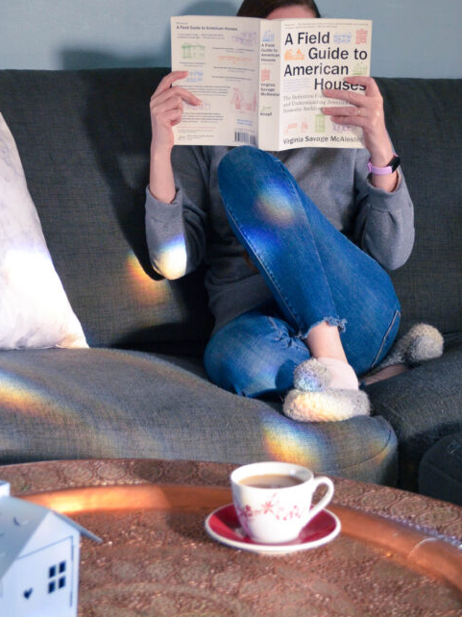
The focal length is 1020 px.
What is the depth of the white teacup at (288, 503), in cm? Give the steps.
Edge pixels: (230, 491), (334, 491)
True size ≈ 8.9 cm
Size in the image = 334 − 230 = 104 px
Depth = focal length × true size ÷ size in the image = 1020 × 8.9 ÷ 104 = 87.3 cm
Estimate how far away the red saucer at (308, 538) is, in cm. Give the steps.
Edge pixels: (204, 527), (339, 535)
True size ≈ 11.9 cm
Size in the image = √((339 − 204)² + (535 − 527)²) = 135 px
Depth = focal length × true size ÷ size in the image = 1020 × 11.9 ÷ 135 = 89.9 cm
